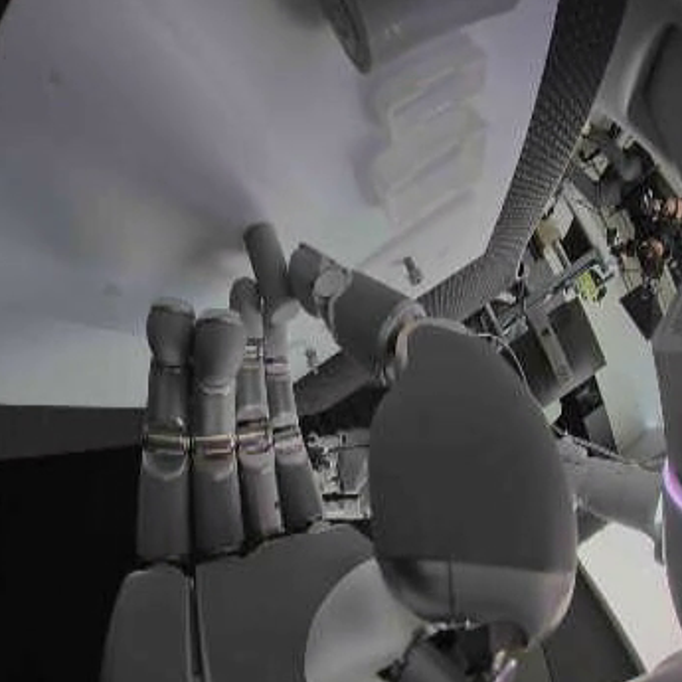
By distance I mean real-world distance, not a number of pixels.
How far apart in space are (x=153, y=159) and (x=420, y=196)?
6.38 inches

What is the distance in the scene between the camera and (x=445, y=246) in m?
0.257

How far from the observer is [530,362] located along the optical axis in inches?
44.67

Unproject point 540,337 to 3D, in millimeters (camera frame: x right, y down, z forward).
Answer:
(954, -36, 1065)

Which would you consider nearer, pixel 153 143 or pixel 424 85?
pixel 153 143

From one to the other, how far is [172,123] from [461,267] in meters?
0.370

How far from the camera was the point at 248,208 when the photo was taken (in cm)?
12.1

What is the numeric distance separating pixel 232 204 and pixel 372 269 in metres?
0.139

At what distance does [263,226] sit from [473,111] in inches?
5.00

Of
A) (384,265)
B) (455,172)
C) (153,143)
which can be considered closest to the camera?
(153,143)

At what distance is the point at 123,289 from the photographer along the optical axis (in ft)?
0.362

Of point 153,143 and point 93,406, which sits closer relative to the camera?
point 153,143

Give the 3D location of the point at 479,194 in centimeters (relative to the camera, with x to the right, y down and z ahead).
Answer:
(12.2, -10.6, 20.6)

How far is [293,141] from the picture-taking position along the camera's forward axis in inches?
4.14

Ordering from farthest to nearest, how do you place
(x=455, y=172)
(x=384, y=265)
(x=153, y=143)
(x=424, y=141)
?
1. (x=384, y=265)
2. (x=455, y=172)
3. (x=424, y=141)
4. (x=153, y=143)

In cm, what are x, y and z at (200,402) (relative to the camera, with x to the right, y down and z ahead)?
(-4.8, 1.6, 8.1)

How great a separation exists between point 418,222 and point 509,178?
0.343 ft

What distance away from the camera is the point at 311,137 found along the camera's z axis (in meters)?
0.107

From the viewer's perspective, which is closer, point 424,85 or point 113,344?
point 424,85

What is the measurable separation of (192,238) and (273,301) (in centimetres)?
5.2

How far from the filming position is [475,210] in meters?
0.226

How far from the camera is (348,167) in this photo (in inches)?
5.15

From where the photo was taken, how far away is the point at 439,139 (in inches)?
4.97
